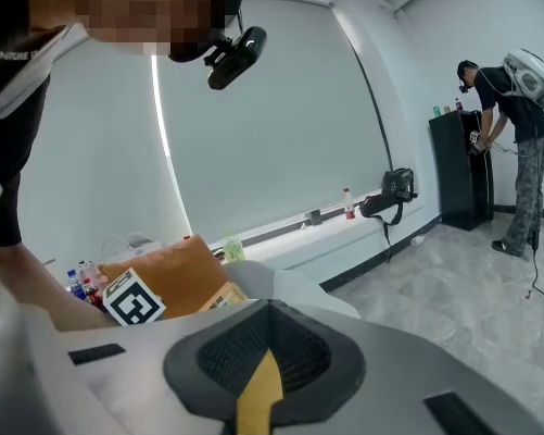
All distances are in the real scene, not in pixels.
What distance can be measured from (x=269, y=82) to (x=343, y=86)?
62.4 cm

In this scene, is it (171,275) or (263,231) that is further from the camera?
(263,231)

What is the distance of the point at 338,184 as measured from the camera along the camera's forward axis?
1.142 m

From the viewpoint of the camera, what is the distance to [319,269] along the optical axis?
90.8cm

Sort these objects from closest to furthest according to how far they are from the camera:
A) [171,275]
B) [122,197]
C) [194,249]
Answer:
[171,275] < [194,249] < [122,197]

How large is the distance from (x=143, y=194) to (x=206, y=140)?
0.512 m

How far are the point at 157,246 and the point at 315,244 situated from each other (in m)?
0.969

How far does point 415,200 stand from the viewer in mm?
1089

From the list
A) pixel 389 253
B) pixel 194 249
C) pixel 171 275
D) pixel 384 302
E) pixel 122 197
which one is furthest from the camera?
pixel 389 253

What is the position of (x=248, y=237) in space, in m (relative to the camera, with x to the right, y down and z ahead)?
(-0.159, 0.133, 1.079)

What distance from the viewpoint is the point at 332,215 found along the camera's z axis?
1217 mm

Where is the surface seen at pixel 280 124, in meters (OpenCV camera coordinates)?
(0.057, -0.601, 0.984)

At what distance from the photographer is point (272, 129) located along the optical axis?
0.974m

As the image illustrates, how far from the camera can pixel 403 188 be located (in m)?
1.047

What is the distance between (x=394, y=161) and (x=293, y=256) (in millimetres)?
1262

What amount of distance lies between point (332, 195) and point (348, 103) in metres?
0.760

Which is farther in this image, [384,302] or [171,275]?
[384,302]

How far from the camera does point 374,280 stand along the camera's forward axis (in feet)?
3.097

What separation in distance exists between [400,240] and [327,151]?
0.883 metres

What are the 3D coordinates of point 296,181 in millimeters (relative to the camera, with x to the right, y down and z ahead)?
(163, -239, 1057)

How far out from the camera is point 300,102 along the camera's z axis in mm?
998

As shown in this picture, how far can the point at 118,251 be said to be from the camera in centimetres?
84.5

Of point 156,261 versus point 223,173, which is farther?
point 223,173
